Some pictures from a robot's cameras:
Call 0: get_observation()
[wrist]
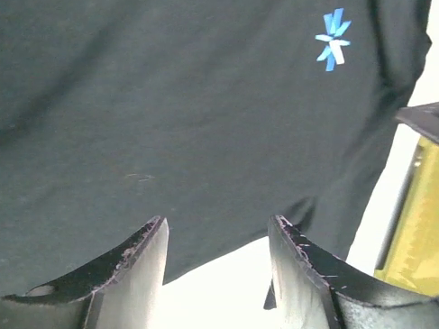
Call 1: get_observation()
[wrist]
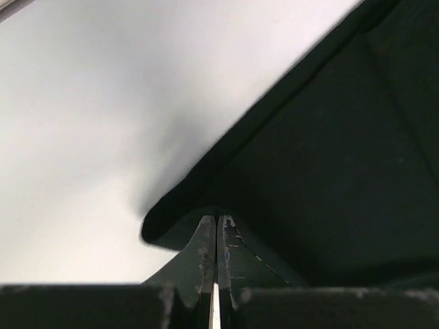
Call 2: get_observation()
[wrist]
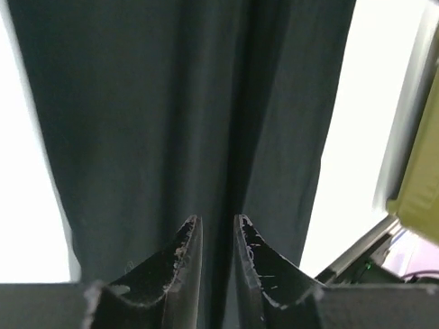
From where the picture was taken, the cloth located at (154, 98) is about 19.4 cm away.
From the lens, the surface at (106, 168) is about 18.9 cm away.
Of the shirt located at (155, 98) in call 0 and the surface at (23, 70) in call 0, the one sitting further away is the shirt located at (155, 98) in call 0.
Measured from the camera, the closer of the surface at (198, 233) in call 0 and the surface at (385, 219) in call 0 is the surface at (198, 233) in call 0.
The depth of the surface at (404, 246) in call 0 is 60.4 cm.
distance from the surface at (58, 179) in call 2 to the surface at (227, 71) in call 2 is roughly 11.9 cm
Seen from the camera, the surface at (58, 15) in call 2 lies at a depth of 14.9 cm.
